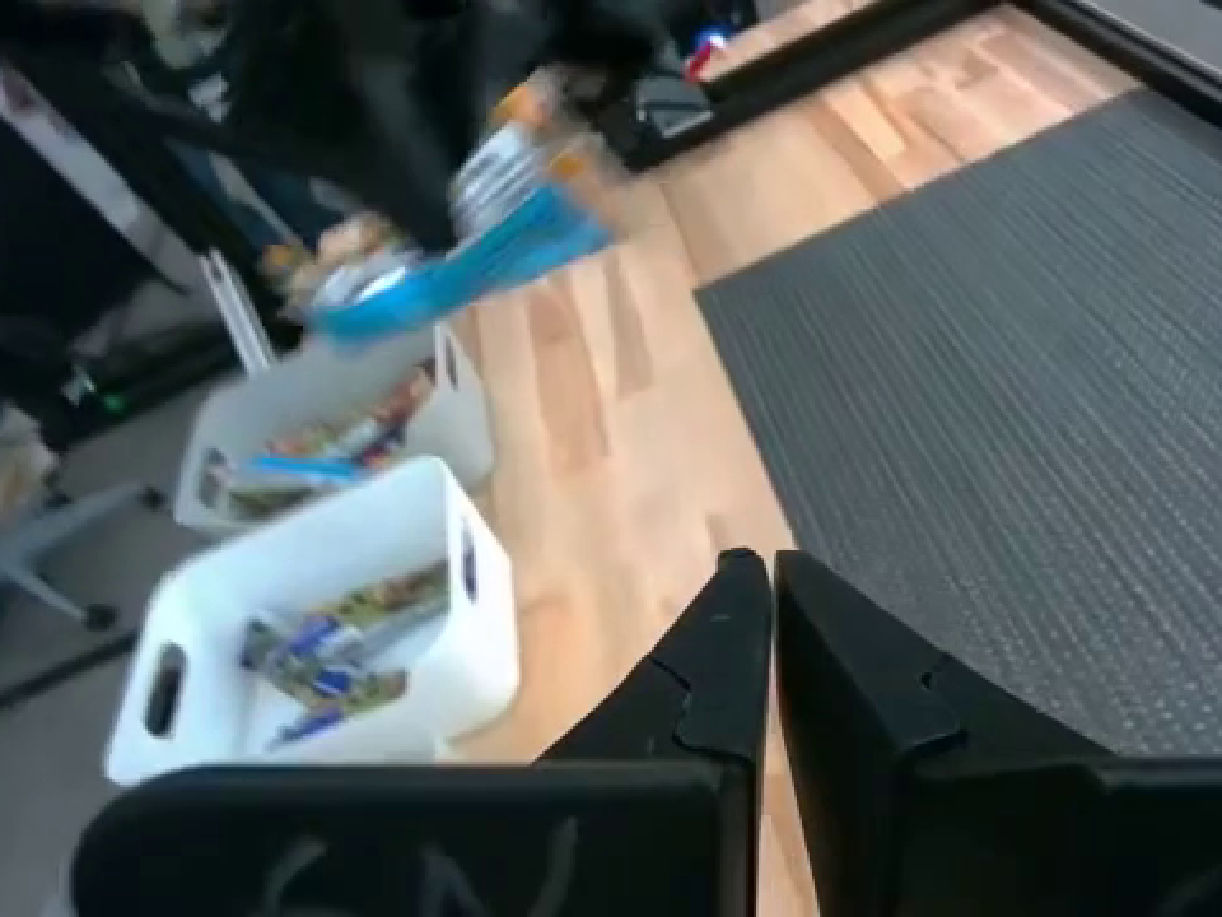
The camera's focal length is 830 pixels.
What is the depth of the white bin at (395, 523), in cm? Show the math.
Physical span ≈ 20.7 cm
Edge pixels: (143, 631), (513, 603)
Span in pixels = √((513 - 143)² + (631 - 603)²) = 371 px
Depth = focal length · physical span / span in pixels = 830 · 20.7 / 371 = 46.3 cm
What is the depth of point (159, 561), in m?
2.082
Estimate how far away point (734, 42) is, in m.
0.862
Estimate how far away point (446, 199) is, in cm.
20.9
